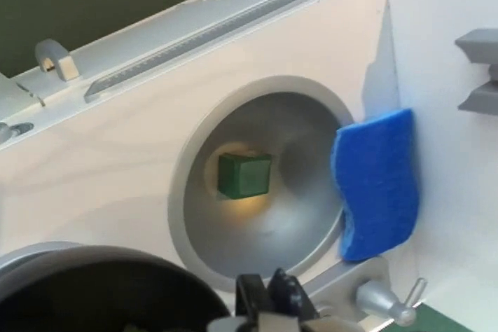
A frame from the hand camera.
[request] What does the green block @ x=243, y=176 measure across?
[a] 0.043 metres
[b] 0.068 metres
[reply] [a]
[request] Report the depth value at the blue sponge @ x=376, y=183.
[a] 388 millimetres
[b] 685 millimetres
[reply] [a]
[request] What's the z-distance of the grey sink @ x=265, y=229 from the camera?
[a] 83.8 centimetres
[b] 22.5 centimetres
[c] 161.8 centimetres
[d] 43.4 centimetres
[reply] [d]
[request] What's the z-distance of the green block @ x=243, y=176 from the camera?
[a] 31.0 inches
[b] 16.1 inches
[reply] [b]
